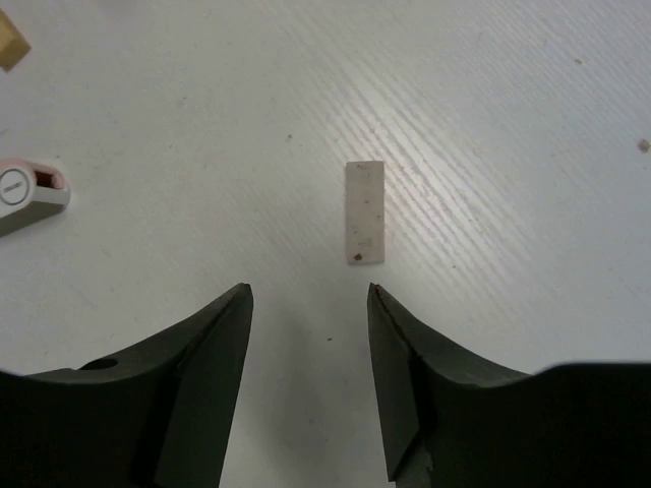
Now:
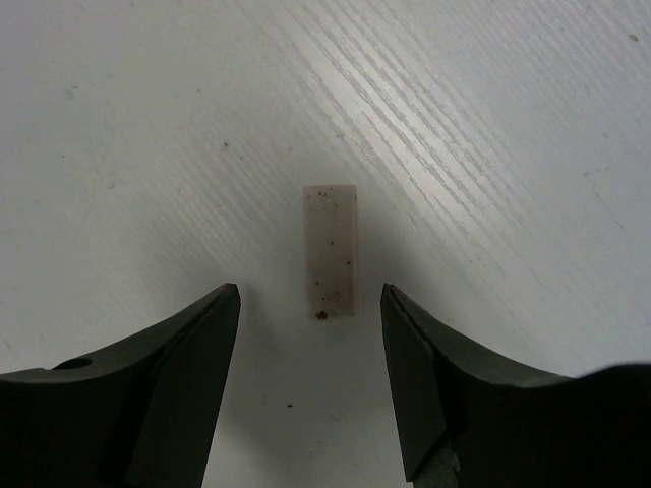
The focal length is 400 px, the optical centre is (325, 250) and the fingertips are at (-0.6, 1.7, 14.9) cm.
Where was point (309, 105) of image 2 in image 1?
[350, 108]
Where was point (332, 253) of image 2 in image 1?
[366, 209]
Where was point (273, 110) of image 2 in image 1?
[324, 113]
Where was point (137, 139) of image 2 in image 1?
[226, 133]
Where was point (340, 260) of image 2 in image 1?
[372, 215]
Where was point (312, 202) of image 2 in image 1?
[353, 172]
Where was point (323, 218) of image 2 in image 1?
[361, 183]
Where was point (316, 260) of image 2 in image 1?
[354, 215]
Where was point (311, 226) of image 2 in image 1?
[352, 189]
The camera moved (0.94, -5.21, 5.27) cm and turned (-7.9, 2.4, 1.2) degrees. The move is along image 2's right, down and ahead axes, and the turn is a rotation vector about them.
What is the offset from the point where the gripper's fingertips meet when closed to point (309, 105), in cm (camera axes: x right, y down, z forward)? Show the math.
Same point in image 1: (350, 108)
Lens distortion: small
Without the rotation = (350, 108) rotated by (7.9, -2.4, -1.2) degrees = (330, 42)
Shift in y = 42 - 105 = -63 px
Pixels from centre = 42 - 250 = -208 px
Depth = (focal length * move down - pixels from centre * move ahead) / shift = (400 * (-5.21) - (-208) * 5.27) / (-63) = (-2084 - (-1096.16)) / (-63) = -987.84 / (-63) = 15.7 cm
Right of the camera = (x - centre x) * depth / focal length = (309 - 325) * 15.7 / 400 = -0.6 cm
Down from the camera = (y - centre y) * depth / focal length = (105 - 250) * 15.7 / 400 = -5.7 cm
Offset = (right, down, depth) - fingertips = (-0.6, -5.7, 15.7) - (-0.6, 1.7, 14.9) = (0.0, -7.4, 0.8) cm
Between the fingers? no
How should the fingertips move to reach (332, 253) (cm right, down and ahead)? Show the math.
Same point in image 1: (366, 209)
Lens distortion: small
Without the rotation = (366, 209) rotated by (7.9, -2.4, -1.2) degrees = (348, 152)
Shift in y = 152 - 253 = -101 px
Pixels from centre = 152 - 250 = -98 px
Depth = (focal length * move down - pixels from centre * move ahead) / shift = (400 * (-5.21) - (-98) * 5.27) / (-101) = (-2084 - (-516.46)) / (-101) = -1567.54 / (-101) = 15.5 cm
Right of the camera = (x - centre x) * depth / focal length = (332 - 325) * 15.5 / 400 = 0.3 cm
Down from the camera = (y - centre y) * depth / focal length = (253 - 250) * 15.5 / 400 = 0.1 cm
Offset = (right, down, depth) - fingertips = (0.3, 0.1, 15.5) - (-0.6, 1.7, 14.9) = (0.9, -1.6, 0.6) cm
Between the fingers? maybe
